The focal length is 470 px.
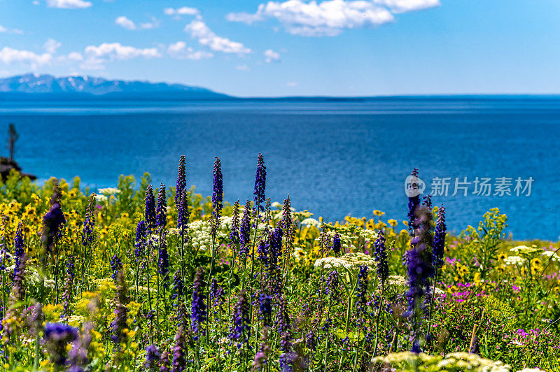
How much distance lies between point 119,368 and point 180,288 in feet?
6.09

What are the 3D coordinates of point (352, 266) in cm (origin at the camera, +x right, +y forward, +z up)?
(90, 589, -100)

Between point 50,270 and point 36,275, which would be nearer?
point 36,275

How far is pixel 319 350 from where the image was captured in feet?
18.8

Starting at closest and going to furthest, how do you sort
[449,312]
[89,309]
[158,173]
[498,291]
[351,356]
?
1. [89,309]
2. [351,356]
3. [449,312]
4. [498,291]
5. [158,173]

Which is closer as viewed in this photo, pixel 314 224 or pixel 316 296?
pixel 316 296

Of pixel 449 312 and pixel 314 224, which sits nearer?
pixel 449 312

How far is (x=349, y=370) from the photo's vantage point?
20.9 ft

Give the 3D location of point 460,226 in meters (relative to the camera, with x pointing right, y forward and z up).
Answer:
(10.54, 27.48, -2.34)

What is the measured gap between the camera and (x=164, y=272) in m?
6.03

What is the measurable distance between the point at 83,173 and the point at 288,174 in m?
22.3

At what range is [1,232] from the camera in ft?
25.6

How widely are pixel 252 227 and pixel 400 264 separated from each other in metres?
3.72

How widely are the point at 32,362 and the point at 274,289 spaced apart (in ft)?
8.62

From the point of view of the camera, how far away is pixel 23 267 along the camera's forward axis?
181 inches

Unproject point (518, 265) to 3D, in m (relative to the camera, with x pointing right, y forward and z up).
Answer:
(4.97, 9.84, -1.66)

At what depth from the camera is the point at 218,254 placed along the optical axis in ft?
30.1

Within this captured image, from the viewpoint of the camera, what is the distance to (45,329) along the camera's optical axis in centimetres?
319

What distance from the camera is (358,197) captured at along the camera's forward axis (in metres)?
35.6

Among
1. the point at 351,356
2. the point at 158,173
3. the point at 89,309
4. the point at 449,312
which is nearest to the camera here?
the point at 89,309

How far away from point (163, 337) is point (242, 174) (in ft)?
134

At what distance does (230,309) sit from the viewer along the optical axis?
6.85 metres

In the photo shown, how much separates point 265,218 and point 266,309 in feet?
9.35
